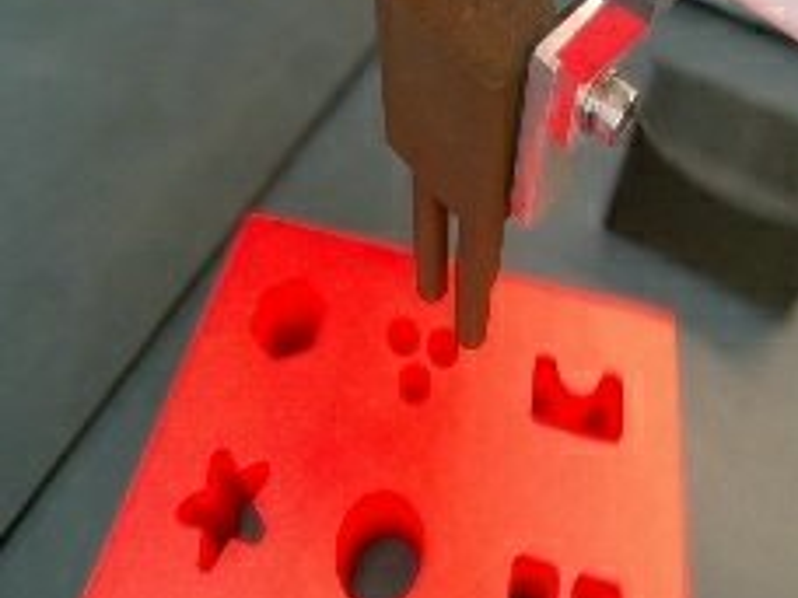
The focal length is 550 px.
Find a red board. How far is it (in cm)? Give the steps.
Position in the image: (537, 480)
Edges: (152, 447), (680, 447)
Size in the image = 680 - 152 = 528 px
Real size ≈ 23.4 cm
Depth = focal length * real size / size in the image = 550 * 23.4 / 528 = 24.4 cm
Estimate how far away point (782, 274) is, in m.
0.32
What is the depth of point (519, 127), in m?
0.12
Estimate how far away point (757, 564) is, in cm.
26.7
